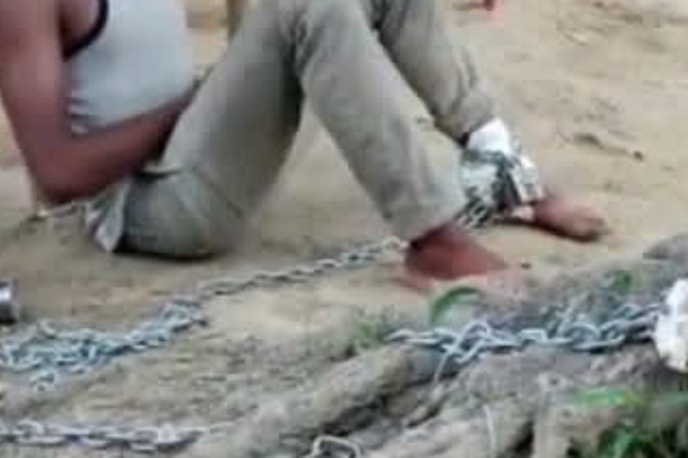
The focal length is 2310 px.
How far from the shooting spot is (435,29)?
4.33 metres

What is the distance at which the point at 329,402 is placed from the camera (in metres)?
2.63

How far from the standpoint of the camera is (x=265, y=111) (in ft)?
13.4

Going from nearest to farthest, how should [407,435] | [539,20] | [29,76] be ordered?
1. [407,435]
2. [29,76]
3. [539,20]

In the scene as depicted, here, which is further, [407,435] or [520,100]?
[520,100]

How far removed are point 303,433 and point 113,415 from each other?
557mm

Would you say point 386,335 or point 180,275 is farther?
point 180,275

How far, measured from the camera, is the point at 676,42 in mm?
7678

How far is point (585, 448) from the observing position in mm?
2281

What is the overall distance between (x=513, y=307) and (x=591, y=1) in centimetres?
585

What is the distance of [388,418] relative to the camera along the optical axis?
2.64m

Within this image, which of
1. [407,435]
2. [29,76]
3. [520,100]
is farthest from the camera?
[520,100]

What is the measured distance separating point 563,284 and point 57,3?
1.51 meters

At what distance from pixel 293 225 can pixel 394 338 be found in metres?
1.88

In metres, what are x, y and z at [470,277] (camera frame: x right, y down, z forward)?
(0.22, 0.08, 3.97)

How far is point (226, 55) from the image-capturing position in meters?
4.08

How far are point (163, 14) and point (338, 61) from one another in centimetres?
44

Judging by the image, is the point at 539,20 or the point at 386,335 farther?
the point at 539,20

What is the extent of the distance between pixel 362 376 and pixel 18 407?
803 mm

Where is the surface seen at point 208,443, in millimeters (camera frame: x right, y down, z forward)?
(-156, 250, 2716)

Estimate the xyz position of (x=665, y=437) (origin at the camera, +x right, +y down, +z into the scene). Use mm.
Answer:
(320, 208, 2301)

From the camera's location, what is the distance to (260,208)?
4463mm

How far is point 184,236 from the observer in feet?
14.0
